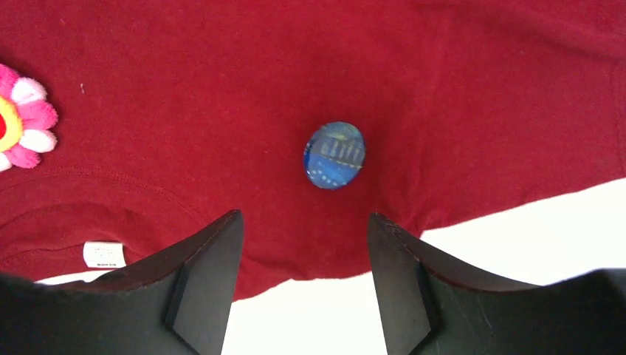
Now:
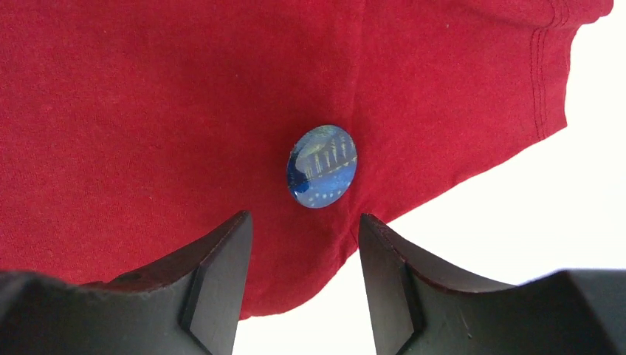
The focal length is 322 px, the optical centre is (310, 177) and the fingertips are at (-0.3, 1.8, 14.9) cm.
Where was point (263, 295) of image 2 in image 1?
[329, 257]
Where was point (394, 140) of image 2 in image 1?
[463, 145]
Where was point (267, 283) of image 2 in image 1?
[333, 247]
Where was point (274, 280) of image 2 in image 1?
[339, 246]
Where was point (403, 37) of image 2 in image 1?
[480, 57]
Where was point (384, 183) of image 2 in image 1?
[449, 184]
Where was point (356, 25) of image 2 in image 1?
[440, 43]
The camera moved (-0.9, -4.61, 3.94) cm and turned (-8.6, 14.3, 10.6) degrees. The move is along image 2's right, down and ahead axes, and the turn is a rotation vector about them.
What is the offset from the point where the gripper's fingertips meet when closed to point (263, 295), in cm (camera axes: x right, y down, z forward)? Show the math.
Match in image 1: (329, 257)
Lens distortion: small
With the camera's turn undone = (329, 257) rotated by (8.6, -14.3, -10.6) degrees = (259, 210)
Parallax in y = 210 − 295 = -85 px
Pixels from centre = 210 − 177 = 33 px
Depth = (focal length × move down − pixels from centre × move ahead) ÷ parallax = (322 × (-4.61) − 33 × 3.94) ÷ (-85) = (-1484.42 − 130.02) ÷ (-85) = -1614.44 ÷ (-85) = 19.0 cm
Right of the camera = (x − centre x) × depth ÷ focal length = (263 − 310) × 19.0 ÷ 322 = -2.8 cm
Down from the camera = (y − centre y) × depth ÷ focal length = (295 − 177) × 19.0 ÷ 322 = 7.0 cm
From the fingertips = (right, down, depth) − fingertips = (-2.8, 7.0, 19.0) − (-0.3, 1.8, 14.9) = (-2.5, 5.2, 4.1) cm
Between the fingers? no
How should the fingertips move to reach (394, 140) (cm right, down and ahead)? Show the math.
Match in image 1: (463, 145)
Lens distortion: small
With the camera's turn undone = (463, 145) rotated by (8.6, -14.3, -10.6) degrees = (365, 80)
Parallax in y = 80 − 140 = -60 px
Pixels from centre = 80 − 177 = -97 px
Depth = (focal length × move down − pixels from centre × move ahead) ÷ parallax = (322 × (-4.61) − (-97) × 3.94) ÷ (-60) = (-1484.42 − (-382.18)) ÷ (-60) = -1102.24 ÷ (-60) = 18.4 cm
Right of the camera = (x − centre x) × depth ÷ focal length = (394 − 310) × 18.4 ÷ 322 = 4.8 cm
Down from the camera = (y − centre y) × depth ÷ focal length = (140 − 177) × 18.4 ÷ 322 = -2.1 cm
From the fingertips = (right, down, depth) − fingertips = (4.8, -2.1, 18.4) − (-0.3, 1.8, 14.9) = (5.1, -3.9, 3.5) cm
Between the fingers? no
